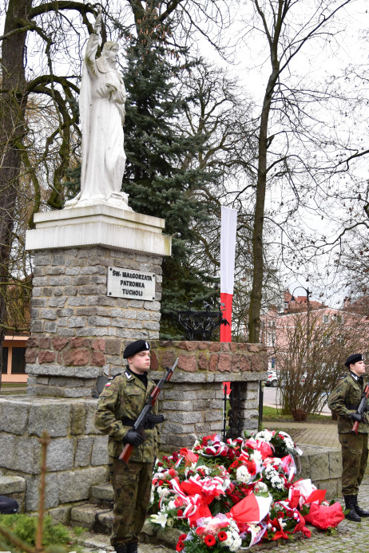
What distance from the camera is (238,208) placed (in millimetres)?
19435

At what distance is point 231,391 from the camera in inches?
363

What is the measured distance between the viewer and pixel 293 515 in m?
6.25

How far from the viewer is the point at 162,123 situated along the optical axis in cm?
1461

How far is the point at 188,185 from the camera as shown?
49.8ft

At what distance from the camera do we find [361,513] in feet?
24.1

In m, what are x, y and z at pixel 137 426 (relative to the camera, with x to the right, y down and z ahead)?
(-0.34, 1.11, 4.70)

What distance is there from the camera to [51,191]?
15.5m

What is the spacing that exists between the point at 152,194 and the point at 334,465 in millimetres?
7703

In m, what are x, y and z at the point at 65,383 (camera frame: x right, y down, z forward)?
(-1.51, 1.36, 8.13)

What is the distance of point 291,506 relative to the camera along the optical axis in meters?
6.40

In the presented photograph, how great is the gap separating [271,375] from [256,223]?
23767mm

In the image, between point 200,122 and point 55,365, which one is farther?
point 200,122

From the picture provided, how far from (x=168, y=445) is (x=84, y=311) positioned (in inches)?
78.1

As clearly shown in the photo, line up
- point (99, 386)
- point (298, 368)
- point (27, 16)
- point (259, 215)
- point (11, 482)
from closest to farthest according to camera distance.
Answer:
point (11, 482)
point (99, 386)
point (27, 16)
point (259, 215)
point (298, 368)

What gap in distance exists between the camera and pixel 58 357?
8.18 metres

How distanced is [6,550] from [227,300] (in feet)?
34.0

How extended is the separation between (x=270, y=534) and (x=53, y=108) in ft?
38.8

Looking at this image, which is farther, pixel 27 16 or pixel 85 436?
pixel 27 16

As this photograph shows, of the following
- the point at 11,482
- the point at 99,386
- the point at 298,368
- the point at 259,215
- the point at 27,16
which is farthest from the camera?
the point at 298,368

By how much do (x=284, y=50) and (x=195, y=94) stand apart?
3.23 m

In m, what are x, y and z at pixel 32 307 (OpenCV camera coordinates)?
(-2.10, 0.43, 8.82)

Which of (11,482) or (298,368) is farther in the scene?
(298,368)
